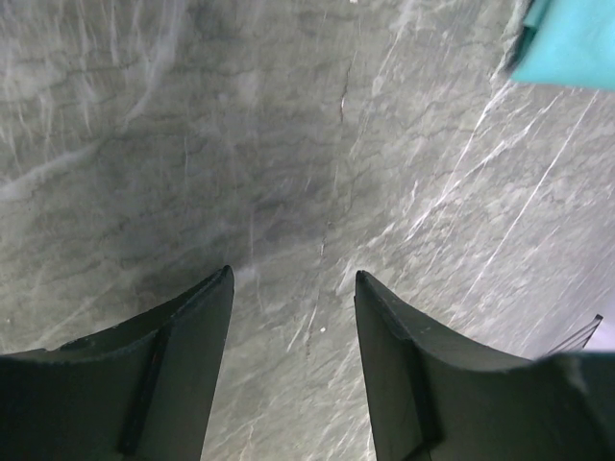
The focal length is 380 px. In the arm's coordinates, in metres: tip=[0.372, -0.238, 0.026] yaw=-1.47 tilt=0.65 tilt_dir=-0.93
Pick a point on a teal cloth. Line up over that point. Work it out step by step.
Teal cloth: pixel (567, 48)
Spot straight below the gripper: (272, 257)
Offset right in the image ≈ 0.140 m
Offset up in the image ≈ 0.075 m
Image right, in the arm's axes = (cos(yaw), sin(yaw)) = (cos(-1.47), sin(-1.47)) = (0.101, -0.995)
Image up, in the arm's axes = (-sin(yaw), cos(yaw)) = (0.995, 0.101)
Move = offset right × image right + offset up × image up = 0.140 × (0.101, -0.995) + 0.075 × (0.995, 0.101) = (0.089, -0.132) m
Target = tip + move = (0.372, -0.238) + (0.089, -0.132) = (0.461, -0.370) m
Length of the move = √(0.089² + (-0.132)²) = 0.159 m
Lined up to begin with (within 0.02 m)? 0.159 ≥ 0.02, so no
